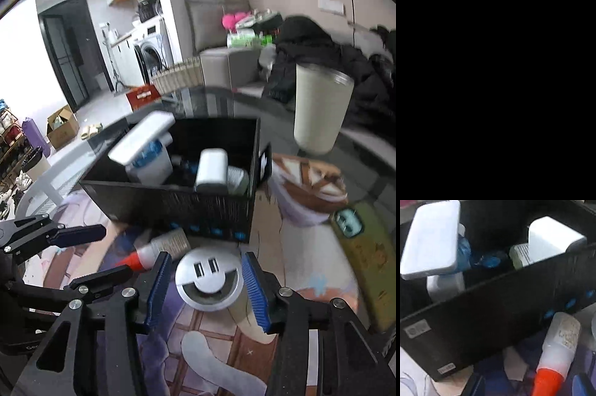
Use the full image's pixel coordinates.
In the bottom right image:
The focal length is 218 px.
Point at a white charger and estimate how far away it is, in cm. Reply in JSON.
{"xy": [555, 239], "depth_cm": 15.6}
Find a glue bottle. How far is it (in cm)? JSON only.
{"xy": [552, 366], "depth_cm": 14.1}
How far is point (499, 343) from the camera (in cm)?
15.9
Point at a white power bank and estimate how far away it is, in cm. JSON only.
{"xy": [431, 239], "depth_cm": 13.5}
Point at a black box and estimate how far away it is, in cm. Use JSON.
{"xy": [495, 299], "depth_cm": 12.2}
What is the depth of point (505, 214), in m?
0.204
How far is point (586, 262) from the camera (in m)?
0.142
